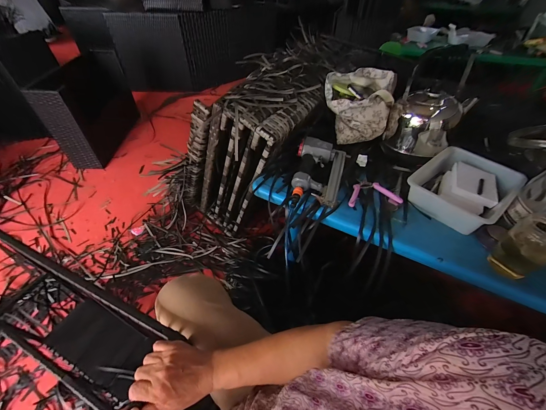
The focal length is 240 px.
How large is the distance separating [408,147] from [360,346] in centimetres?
72.2

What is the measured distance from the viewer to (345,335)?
1.092 feet

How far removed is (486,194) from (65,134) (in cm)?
198.2

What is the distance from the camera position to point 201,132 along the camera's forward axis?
877mm

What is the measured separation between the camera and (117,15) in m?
2.066

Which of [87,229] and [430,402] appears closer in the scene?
[430,402]

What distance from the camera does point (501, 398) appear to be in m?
0.144

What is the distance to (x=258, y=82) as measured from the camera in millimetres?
807

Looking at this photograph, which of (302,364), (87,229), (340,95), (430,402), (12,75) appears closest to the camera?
(430,402)

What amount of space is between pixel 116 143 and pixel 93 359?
1415mm

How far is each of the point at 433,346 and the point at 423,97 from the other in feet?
2.576

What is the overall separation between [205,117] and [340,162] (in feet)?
1.566

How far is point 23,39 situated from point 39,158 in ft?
2.448

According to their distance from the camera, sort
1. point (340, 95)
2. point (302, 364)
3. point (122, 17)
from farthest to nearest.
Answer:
point (122, 17)
point (340, 95)
point (302, 364)

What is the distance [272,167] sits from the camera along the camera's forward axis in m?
0.812

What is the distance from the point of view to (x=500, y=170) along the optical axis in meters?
0.666

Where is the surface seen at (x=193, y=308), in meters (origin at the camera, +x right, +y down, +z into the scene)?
(-0.158, 0.206, 0.480)

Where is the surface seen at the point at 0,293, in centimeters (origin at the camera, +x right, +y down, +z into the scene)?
(-114.9, 37.3, 102.0)

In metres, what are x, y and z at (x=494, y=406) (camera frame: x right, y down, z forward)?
(0.132, 0.120, 0.145)

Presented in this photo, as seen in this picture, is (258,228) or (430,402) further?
(258,228)

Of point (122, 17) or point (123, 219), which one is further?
point (122, 17)

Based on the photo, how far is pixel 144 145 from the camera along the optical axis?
69.53 inches

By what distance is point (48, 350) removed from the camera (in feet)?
2.791
